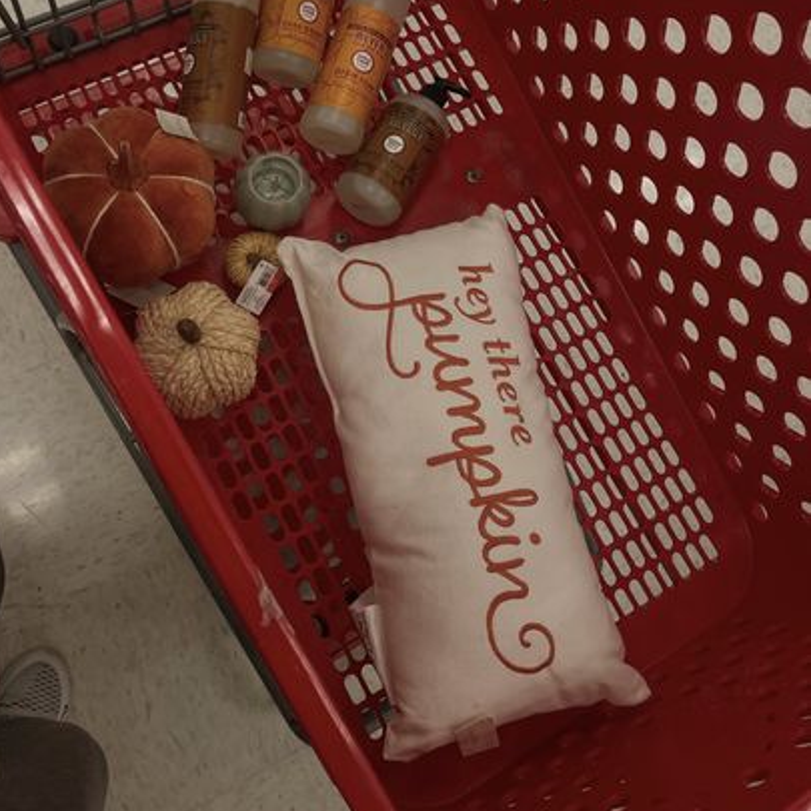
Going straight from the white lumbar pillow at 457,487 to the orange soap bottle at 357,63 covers 44 cm.
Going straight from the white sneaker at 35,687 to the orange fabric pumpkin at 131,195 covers 57 cm.
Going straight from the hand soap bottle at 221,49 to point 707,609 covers 73 cm.
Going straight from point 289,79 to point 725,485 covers 61 cm.
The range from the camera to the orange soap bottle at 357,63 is 158 cm.
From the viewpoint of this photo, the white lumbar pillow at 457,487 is 143 cm away.
